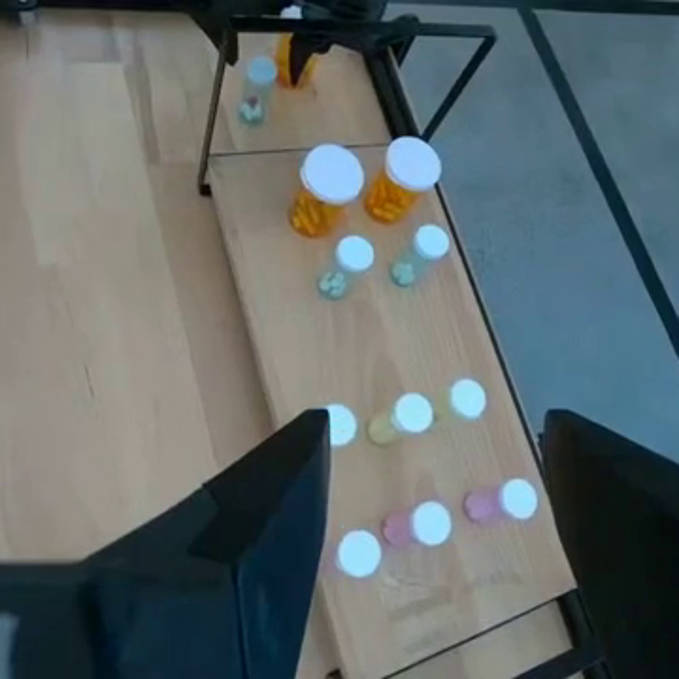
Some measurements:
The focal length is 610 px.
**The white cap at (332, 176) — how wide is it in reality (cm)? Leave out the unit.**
4.6

